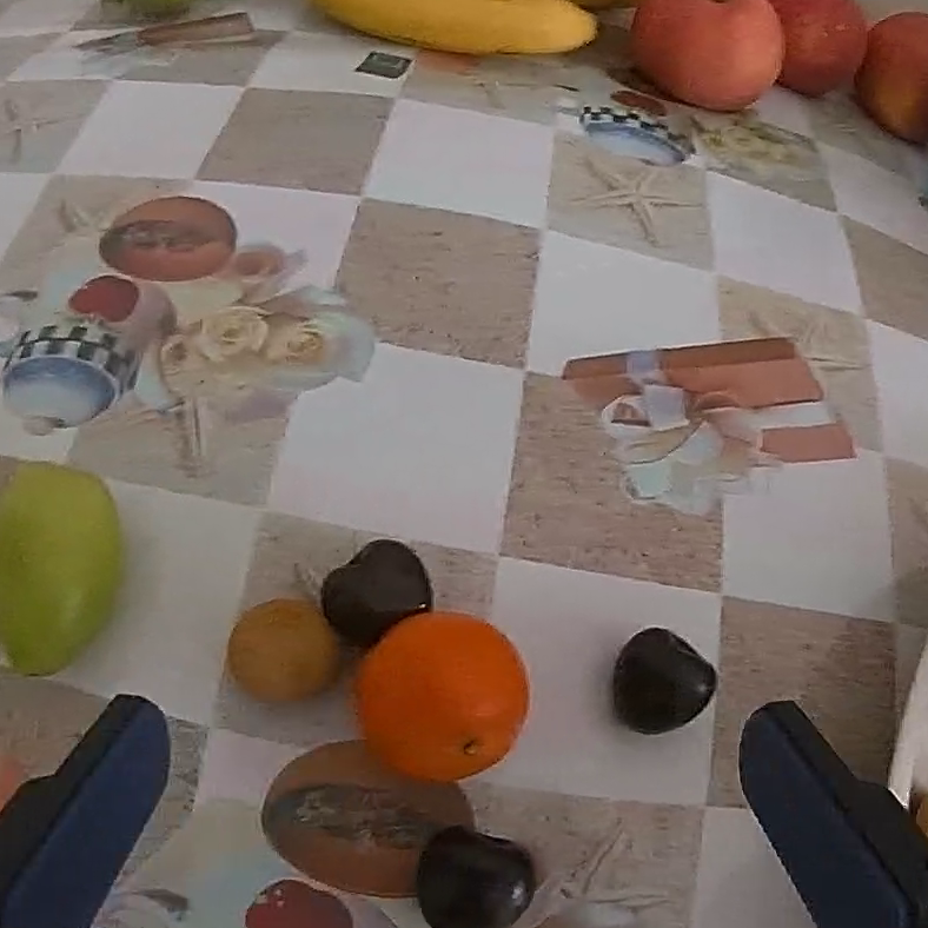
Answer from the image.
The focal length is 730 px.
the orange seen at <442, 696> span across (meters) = 0.038
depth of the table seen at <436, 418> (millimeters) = 213
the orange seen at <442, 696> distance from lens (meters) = 0.147
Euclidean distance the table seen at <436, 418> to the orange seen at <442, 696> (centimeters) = 9.2
